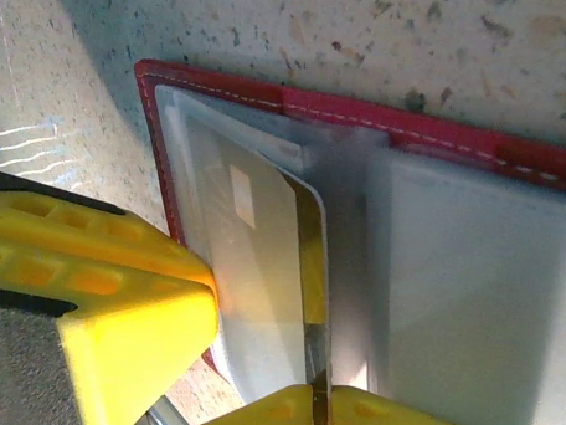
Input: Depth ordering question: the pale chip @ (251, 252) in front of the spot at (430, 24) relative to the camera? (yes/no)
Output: no
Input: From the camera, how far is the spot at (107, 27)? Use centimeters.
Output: around 15.3 cm
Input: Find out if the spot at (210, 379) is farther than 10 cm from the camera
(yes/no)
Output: yes
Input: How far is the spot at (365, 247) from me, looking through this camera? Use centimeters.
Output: around 8.2 cm
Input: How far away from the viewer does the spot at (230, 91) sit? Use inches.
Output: around 4.1 in
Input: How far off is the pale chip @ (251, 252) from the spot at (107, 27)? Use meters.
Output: around 0.089 m
